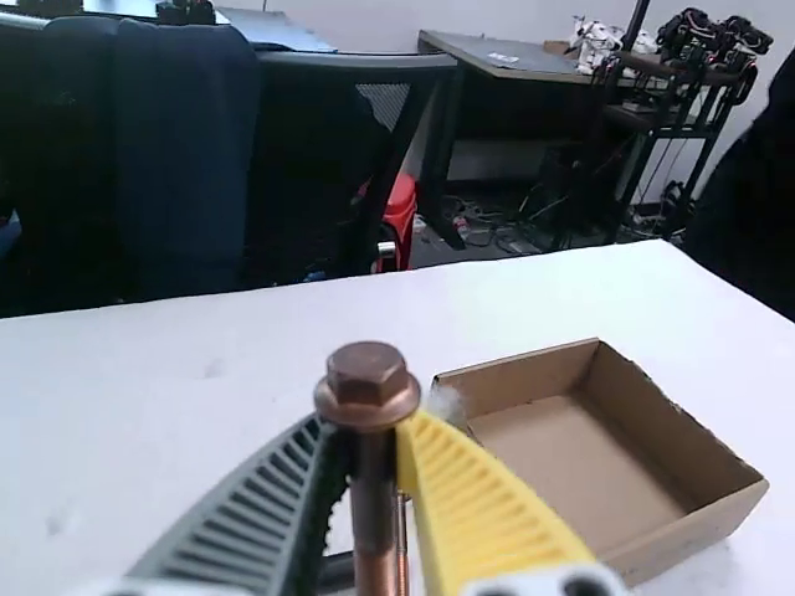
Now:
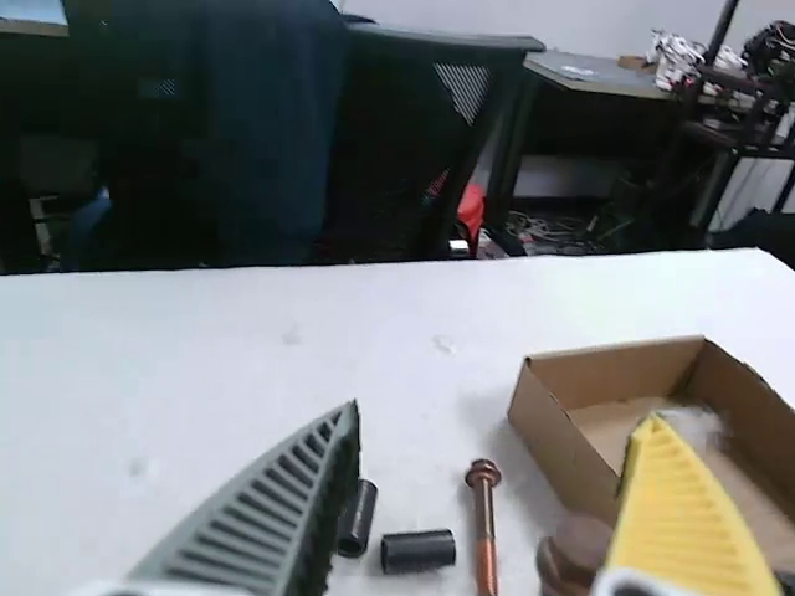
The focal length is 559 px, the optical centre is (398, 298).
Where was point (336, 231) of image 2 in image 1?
[262, 242]
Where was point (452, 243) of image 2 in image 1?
[380, 246]
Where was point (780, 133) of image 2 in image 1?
[692, 113]
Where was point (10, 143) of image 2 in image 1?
out of view
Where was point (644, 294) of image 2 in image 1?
[552, 295]
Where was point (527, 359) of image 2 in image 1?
[435, 377]
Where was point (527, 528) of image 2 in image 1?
hidden
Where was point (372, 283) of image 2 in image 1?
[295, 302]
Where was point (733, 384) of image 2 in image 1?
[622, 382]
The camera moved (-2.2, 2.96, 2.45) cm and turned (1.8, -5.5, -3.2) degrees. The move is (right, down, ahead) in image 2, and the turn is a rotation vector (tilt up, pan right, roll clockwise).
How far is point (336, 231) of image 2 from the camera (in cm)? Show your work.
In image 1: (262, 242)
Lens distortion: small
Corrected for the turn = (262, 242) rotated by (-1.8, 5.5, 3.2) degrees = (321, 255)
Disparity in y = 255 - 231 = 24 px
Pixels from centre = 255 - 298 = -43 px
Depth = (focal length · move down - pixels from centre · move ahead) / disparity = (559 · 2.96 - (-43) · 2.45) / 24 = (1654.64 - (-105.35)) / 24 = 1759.99 / 24 = 73.3 cm
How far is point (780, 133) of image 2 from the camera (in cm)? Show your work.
In image 1: (692, 113)
Lens distortion: small
Corrected for the turn = (692, 113) rotated by (-1.8, 5.5, 3.2) degrees = (771, 141)
Disparity in x = 771 - 780 = -9 px, too small to triangulate
Depth ≈ 212.7 cm
